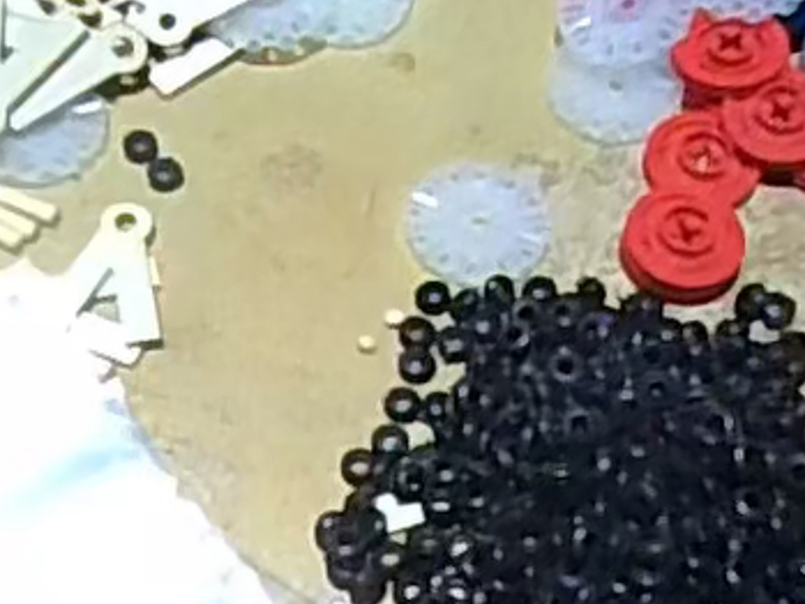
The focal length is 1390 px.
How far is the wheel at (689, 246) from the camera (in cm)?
37.7
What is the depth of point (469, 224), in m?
0.38
